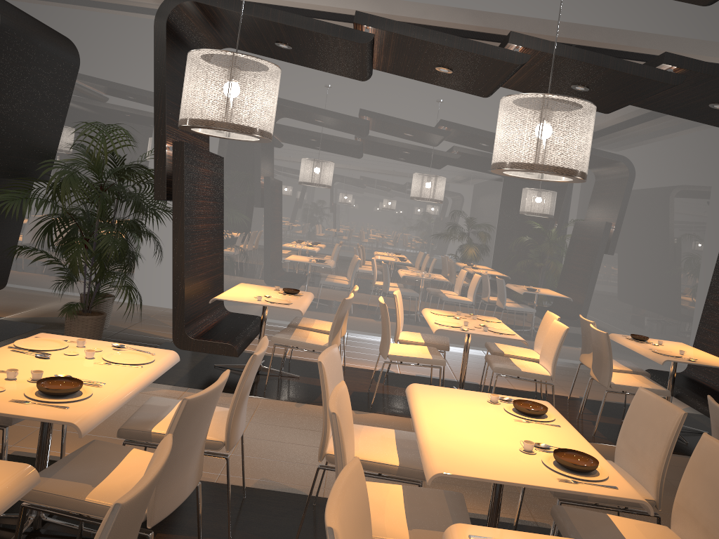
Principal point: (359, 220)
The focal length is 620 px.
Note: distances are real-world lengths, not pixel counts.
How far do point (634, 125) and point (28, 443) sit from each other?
24.3ft

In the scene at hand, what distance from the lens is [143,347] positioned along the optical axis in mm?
3280

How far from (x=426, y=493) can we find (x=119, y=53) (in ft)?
23.6

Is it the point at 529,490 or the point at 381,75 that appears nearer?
the point at 529,490

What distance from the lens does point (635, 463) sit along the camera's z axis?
310cm

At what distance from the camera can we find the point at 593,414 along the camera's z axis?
585 cm

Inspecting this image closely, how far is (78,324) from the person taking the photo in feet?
18.2

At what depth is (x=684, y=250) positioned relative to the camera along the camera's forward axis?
7.95m

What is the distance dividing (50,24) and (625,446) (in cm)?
807

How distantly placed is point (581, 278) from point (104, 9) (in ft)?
23.1

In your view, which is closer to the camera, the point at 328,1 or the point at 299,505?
the point at 299,505

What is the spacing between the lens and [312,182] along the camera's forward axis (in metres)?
7.99

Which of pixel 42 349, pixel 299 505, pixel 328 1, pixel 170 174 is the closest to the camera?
pixel 42 349

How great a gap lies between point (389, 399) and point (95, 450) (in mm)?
3255

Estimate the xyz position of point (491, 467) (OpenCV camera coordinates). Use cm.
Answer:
(48, 90, 227)

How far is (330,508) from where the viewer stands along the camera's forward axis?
4.89ft

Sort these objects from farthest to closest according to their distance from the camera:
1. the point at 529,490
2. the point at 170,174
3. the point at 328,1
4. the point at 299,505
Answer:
the point at 328,1
the point at 170,174
the point at 529,490
the point at 299,505

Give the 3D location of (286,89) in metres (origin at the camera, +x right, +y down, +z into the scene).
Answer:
(-0.94, -1.69, 7.98)

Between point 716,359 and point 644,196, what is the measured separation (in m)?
2.96

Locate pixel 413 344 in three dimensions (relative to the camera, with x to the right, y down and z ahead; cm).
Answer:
(51, 116, 584)

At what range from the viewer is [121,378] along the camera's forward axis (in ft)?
8.91

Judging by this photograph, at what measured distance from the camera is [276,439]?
4173 millimetres

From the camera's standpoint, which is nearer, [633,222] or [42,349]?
[42,349]
